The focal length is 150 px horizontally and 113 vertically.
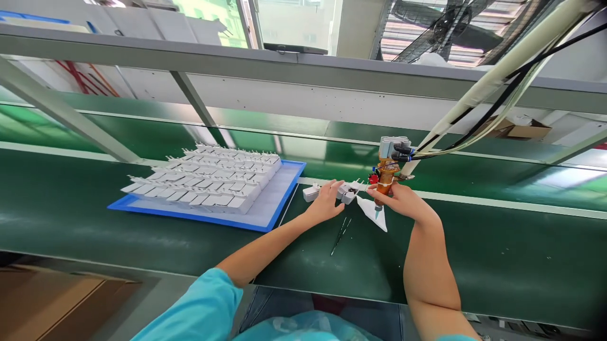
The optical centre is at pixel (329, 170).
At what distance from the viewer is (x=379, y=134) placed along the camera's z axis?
186.3cm

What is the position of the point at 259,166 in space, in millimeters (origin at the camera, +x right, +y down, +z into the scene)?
(-254, -20, 537)

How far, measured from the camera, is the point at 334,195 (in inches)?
14.64

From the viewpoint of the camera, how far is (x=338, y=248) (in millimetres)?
375

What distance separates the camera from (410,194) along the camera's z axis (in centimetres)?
28.2

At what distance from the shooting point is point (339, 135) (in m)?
1.733

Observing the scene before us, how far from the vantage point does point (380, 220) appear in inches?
17.79

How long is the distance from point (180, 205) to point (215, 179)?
0.144m

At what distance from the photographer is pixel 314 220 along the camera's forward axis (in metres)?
0.338

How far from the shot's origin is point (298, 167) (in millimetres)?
578

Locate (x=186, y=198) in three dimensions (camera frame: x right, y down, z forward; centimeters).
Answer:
(-39.3, 10.1, 40.9)

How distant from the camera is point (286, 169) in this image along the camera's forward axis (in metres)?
0.585

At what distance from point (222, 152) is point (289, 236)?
1.645ft

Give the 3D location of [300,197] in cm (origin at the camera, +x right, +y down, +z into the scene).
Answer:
(-10.4, 12.8, 52.4)
